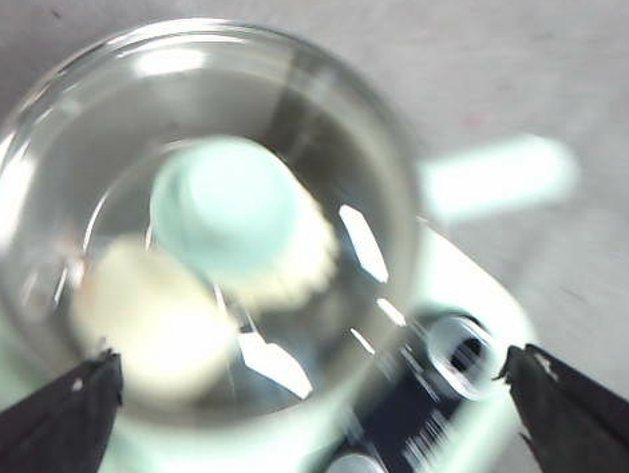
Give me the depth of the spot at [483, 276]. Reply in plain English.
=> From the viewpoint of this photo, the spot at [483, 276] is 12.9 in away.
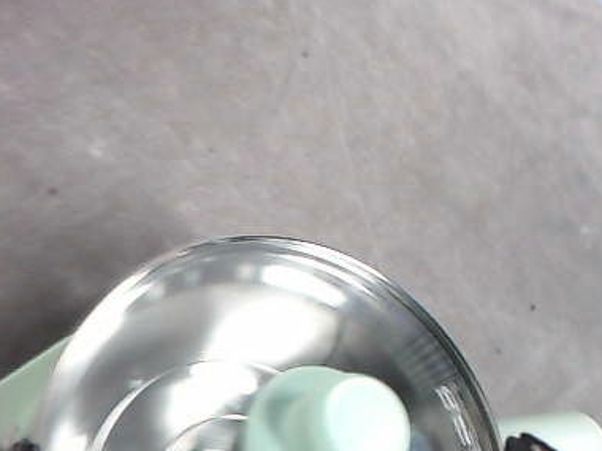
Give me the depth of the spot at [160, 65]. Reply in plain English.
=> From the viewpoint of this photo, the spot at [160, 65] is 18.6 in away.
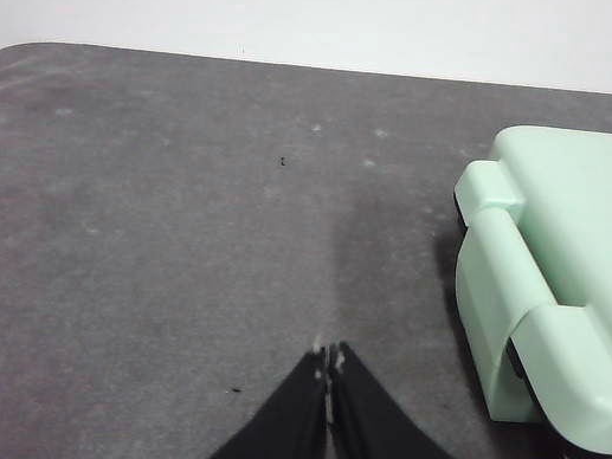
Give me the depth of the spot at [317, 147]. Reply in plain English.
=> From the viewpoint of this photo, the spot at [317, 147] is 19.2 in away.
